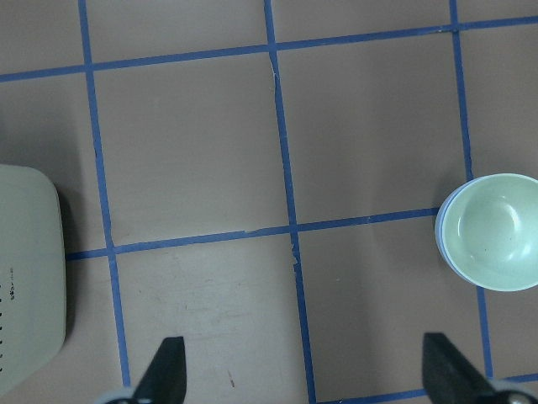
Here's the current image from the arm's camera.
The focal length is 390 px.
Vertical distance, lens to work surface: 517 mm
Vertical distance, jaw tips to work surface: 357 mm
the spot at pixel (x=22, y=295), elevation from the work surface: 100 mm
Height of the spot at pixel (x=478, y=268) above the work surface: 22 mm
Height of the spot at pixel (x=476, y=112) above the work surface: 0 mm
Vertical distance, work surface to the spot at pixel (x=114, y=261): 0 mm
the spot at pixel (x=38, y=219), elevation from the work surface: 61 mm
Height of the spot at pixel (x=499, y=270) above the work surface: 22 mm
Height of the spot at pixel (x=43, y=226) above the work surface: 55 mm
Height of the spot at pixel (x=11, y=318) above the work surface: 117 mm
